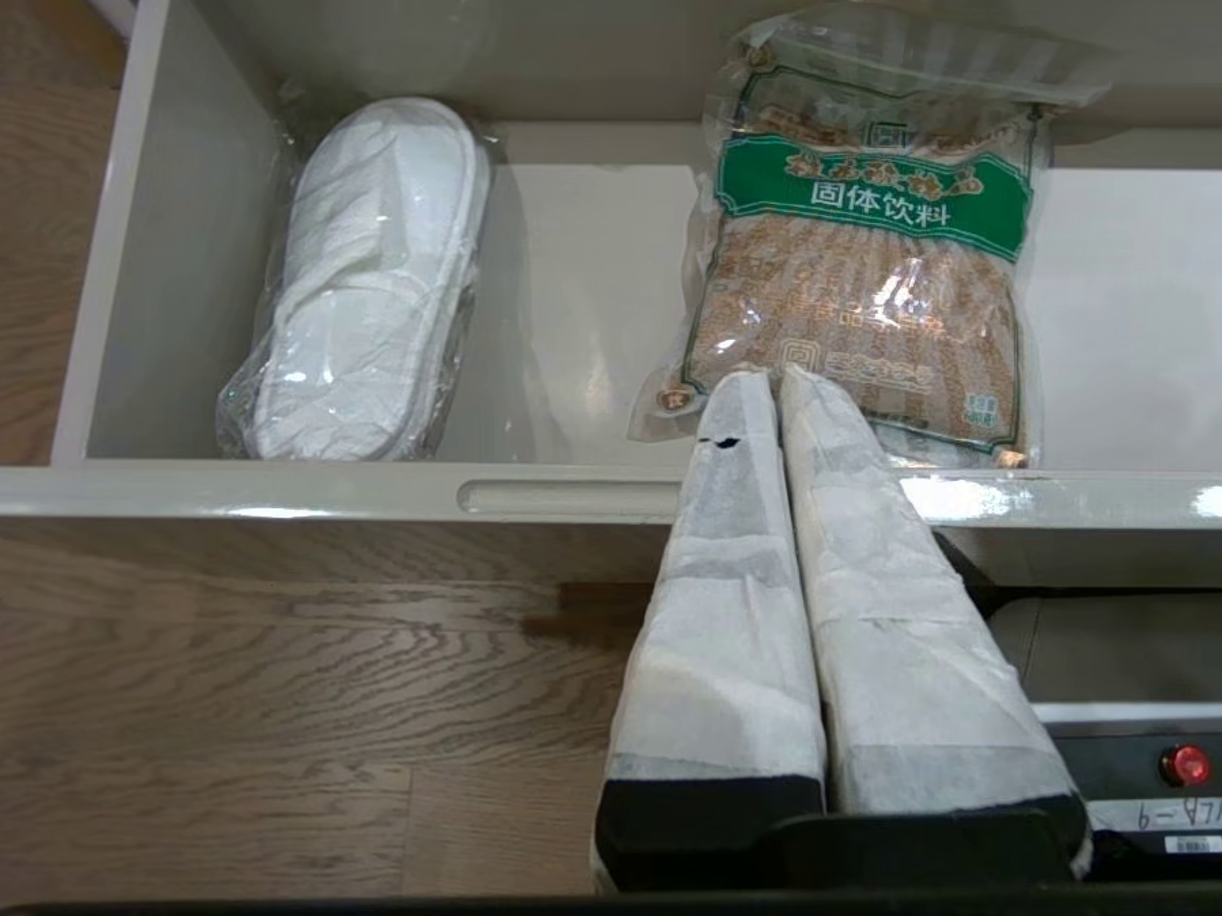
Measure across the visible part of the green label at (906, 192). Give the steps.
True span ≈ 18.9 cm
Edge pixels: (720, 160), (1026, 213)
Span in the image = √((1026 - 720)² + (213 - 160)²) = 311 px
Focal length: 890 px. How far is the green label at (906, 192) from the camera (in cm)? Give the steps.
Distance = focal length × true span / span in the image = 890 × 18.9 / 311 = 54.1 cm
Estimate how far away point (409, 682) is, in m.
0.88
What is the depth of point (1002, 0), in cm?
47.2
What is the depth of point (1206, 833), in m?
0.62
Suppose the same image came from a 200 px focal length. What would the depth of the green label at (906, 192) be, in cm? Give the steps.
Distance = focal length × true span / span in the image = 200 × 18.9 / 311 = 12.2 cm
